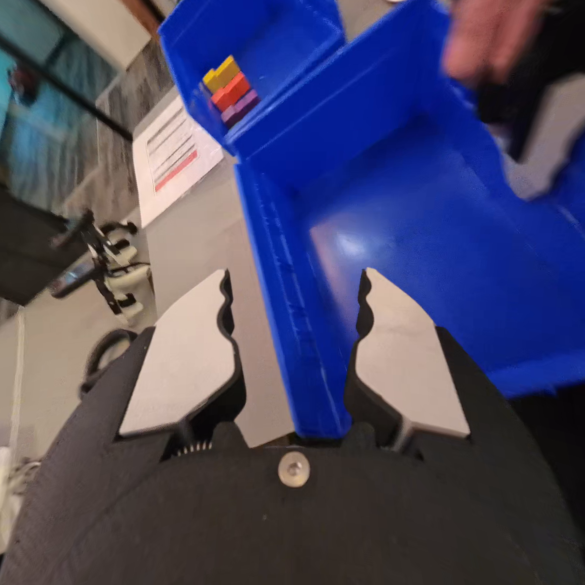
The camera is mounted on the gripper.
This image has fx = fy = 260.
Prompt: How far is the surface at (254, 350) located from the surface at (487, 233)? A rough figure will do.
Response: 26 cm

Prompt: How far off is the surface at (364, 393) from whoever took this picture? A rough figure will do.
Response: 7 cm

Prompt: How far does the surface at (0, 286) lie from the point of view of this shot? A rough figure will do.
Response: 94 cm

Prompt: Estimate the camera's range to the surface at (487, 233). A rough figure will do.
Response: 22 cm

